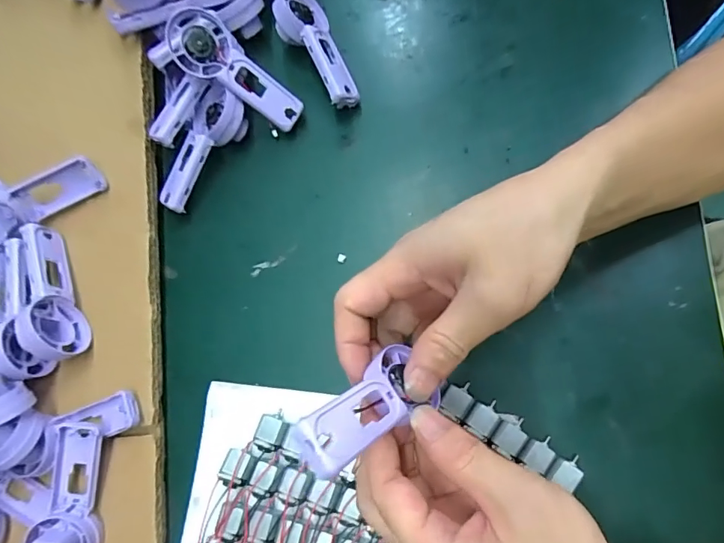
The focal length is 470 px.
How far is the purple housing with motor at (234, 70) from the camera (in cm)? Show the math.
Edge pixels: (172, 15), (287, 133)
Actual span ≈ 11.6 cm
Apparent span = √((287 − 172)² + (133 − 15)²) = 165 px
Distance from the camera = focal length × actual span ÷ apparent span = 470 × 11.6 ÷ 165 = 33.0 cm
